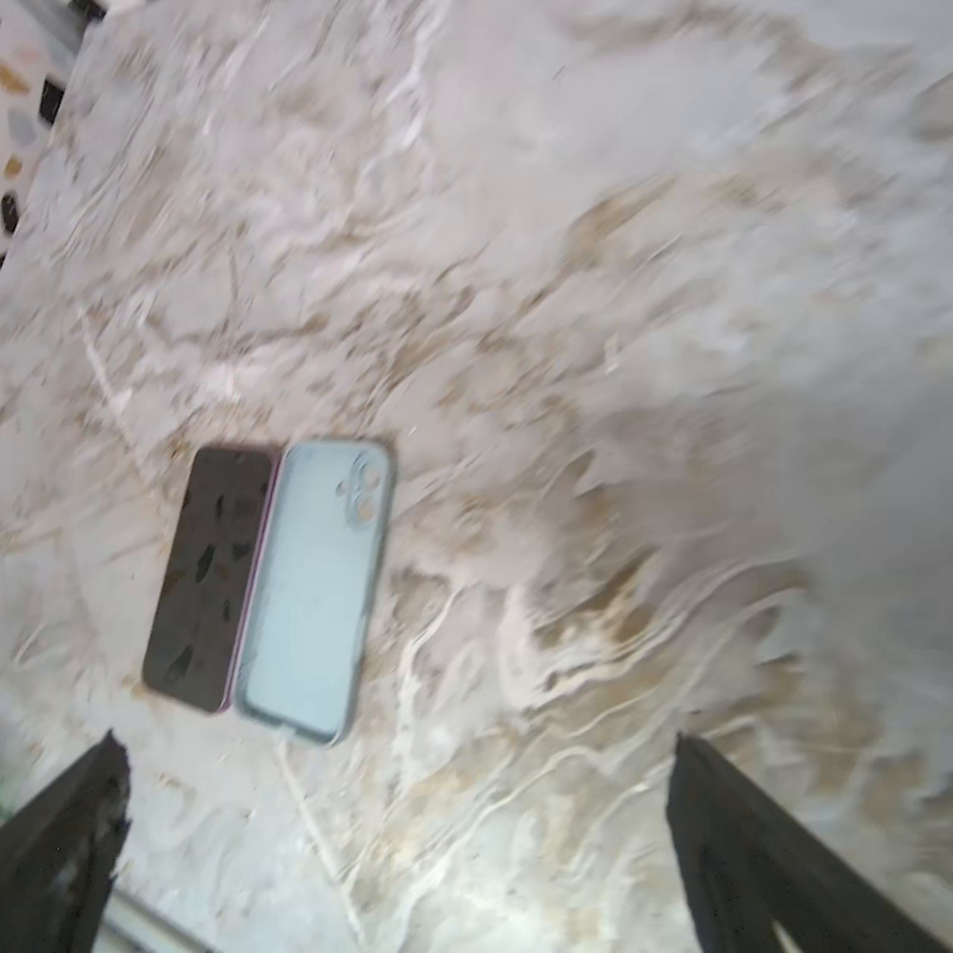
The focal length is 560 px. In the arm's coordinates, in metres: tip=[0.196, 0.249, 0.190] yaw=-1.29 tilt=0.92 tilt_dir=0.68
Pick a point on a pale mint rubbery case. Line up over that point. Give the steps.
Pale mint rubbery case: pixel (307, 620)
Spot straight below the gripper: (577, 709)
Offset right in the image ≈ -0.140 m
Offset up in the image ≈ 0.040 m
Image right, in the arm's axes = (cos(yaw), sin(yaw)) = (cos(-1.29), sin(-1.29)) = (0.277, -0.961)
Image up, in the arm's axes = (-sin(yaw), cos(yaw)) = (0.961, 0.277)
Move = offset right × image right + offset up × image up = -0.140 × (0.277, -0.961) + 0.040 × (0.961, 0.277) = (0.000, 0.146) m
Target = tip + move = (0.196, 0.249) + (0.000, 0.146) = (0.196, 0.395) m
Distance to move = √(0.000² + 0.146²) = 0.146 m
Lined up before moving (within 0.02 m)? 0.146 ≥ 0.02, so no
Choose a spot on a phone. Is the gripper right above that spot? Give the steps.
Phone: pixel (192, 648)
Spot straight below the gripper: (577, 709)
Offset right in the image ≈ -0.222 m
Offset up in the image ≈ 0.029 m
Image right, in the arm's axes = (cos(yaw), sin(yaw)) = (cos(-1.29), sin(-1.29)) = (0.277, -0.961)
Image up, in the arm's axes = (-sin(yaw), cos(yaw)) = (0.961, 0.277)
Move = offset right × image right + offset up × image up = -0.222 × (0.277, -0.961) + 0.029 × (0.961, 0.277) = (-0.034, 0.221) m
Target = tip + move = (0.196, 0.249) + (-0.034, 0.221) = (0.162, 0.470) m
Distance to move = √((-0.034)² + 0.221²) = 0.224 m
Lined up (within 0.02 m)? 0.224 ≥ 0.02, so no
